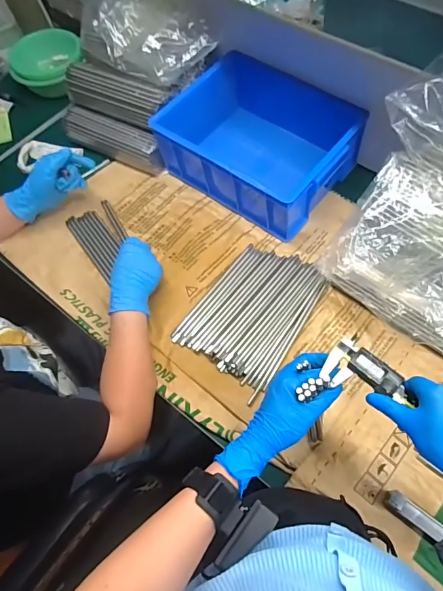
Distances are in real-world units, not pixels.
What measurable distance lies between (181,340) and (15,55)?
2.739 feet

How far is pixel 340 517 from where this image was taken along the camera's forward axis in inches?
18.69

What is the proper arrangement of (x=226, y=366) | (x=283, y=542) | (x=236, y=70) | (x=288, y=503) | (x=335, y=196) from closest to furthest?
(x=283, y=542), (x=288, y=503), (x=226, y=366), (x=335, y=196), (x=236, y=70)

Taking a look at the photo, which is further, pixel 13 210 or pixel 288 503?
pixel 13 210

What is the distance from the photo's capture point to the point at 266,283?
75.3 centimetres

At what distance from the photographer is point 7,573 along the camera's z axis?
722 millimetres

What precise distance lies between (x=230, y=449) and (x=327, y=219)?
53.2cm

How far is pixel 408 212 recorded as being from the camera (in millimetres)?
611

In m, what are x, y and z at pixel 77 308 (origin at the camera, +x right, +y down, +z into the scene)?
(-0.258, 0.025, 0.785)

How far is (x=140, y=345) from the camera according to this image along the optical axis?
68.5 cm

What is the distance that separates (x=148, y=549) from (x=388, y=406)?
0.26 m

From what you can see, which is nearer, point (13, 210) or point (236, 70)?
point (13, 210)

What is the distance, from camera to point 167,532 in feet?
1.17

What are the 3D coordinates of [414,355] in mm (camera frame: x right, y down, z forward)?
(318, 98, 646)

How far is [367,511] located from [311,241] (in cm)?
47.4

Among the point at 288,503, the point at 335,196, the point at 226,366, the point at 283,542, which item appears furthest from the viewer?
the point at 335,196

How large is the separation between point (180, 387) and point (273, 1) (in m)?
0.97

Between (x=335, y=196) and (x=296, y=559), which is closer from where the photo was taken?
(x=296, y=559)

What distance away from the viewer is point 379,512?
1.789 ft

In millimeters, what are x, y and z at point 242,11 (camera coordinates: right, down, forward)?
(46, -556, 848)

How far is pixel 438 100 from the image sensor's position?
516mm

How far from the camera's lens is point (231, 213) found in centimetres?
84.9

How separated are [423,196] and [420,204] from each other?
0.040 feet
